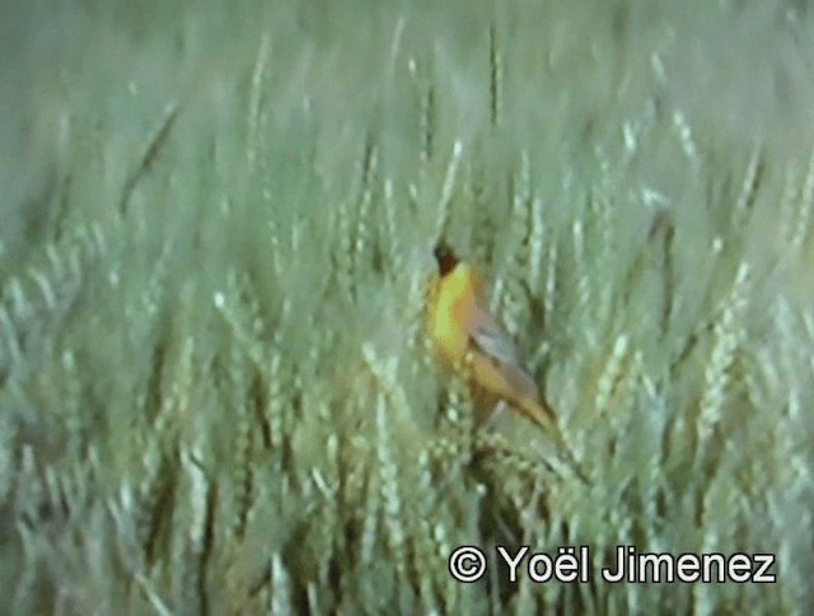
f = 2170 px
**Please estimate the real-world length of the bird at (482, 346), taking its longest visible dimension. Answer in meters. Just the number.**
0.17

